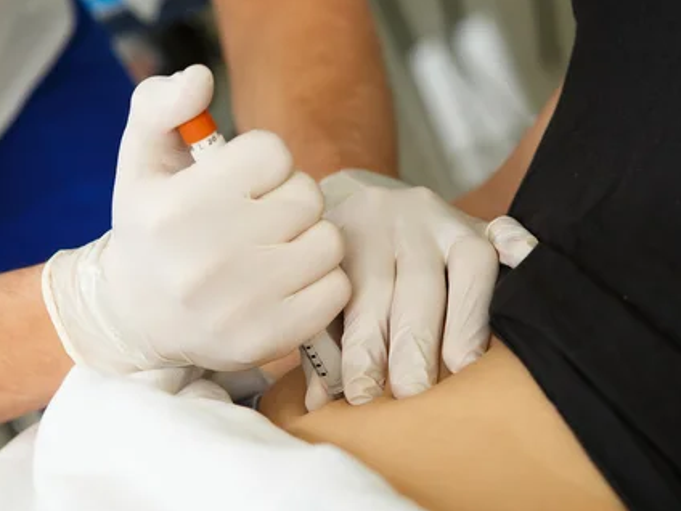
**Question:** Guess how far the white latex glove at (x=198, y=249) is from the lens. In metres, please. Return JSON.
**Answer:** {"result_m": 0.569}

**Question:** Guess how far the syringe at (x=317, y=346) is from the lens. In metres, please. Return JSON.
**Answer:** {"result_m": 0.598}

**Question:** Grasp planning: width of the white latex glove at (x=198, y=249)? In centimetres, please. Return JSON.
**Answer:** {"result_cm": 9.6}

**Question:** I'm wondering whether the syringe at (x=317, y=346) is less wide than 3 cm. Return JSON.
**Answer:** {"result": true}

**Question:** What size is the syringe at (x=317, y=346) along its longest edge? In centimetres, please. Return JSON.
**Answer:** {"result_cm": 12.4}

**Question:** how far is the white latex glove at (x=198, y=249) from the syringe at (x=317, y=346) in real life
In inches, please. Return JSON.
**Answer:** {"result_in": 2.6}

